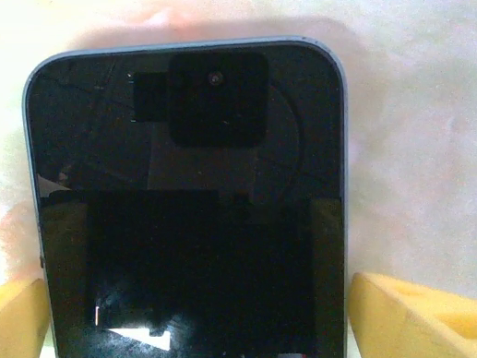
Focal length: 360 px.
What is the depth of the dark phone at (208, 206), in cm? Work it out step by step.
True span ≈ 7.5 cm
Opposite edges: (36, 206), (343, 206)
Span in pixels = 343 - 36 = 307 px
Depth = focal length * true span / span in pixels = 360 * 7.5 / 307 = 8.8 cm
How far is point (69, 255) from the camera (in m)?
0.09
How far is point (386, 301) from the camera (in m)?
0.08
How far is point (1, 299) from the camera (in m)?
0.08
